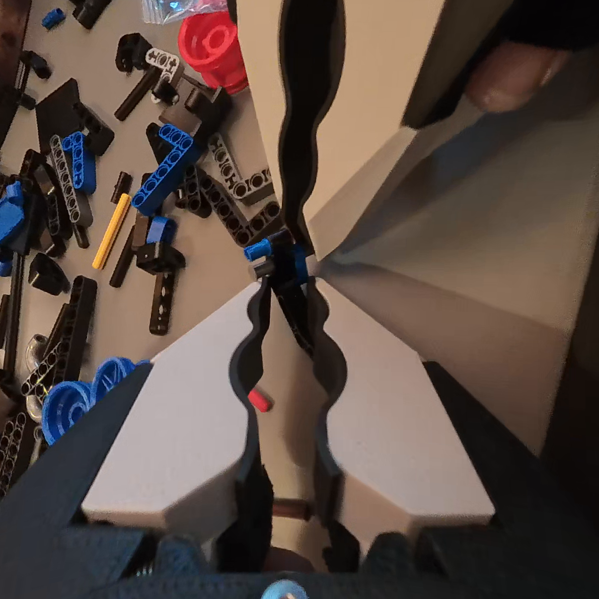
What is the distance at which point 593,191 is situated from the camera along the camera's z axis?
125mm

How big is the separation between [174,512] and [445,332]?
0.102m

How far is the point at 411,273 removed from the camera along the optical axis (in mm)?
142

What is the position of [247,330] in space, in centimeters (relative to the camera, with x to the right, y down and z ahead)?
(-1.4, 0.9, 10.5)

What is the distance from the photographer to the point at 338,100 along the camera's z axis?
9.4 cm

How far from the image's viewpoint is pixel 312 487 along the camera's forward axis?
0.143 meters

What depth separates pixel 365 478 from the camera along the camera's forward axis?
0.067 metres

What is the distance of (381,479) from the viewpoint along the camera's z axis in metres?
0.067

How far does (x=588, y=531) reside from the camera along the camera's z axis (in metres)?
0.060

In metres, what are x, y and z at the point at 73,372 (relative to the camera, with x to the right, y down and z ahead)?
(-0.108, 0.036, 0.189)

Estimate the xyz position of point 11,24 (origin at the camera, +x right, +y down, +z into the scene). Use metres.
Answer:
(-0.174, -0.163, 0.251)

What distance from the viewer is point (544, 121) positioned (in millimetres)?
133

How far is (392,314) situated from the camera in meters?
0.142

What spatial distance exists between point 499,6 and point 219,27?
0.145 m

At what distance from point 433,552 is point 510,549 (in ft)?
0.036
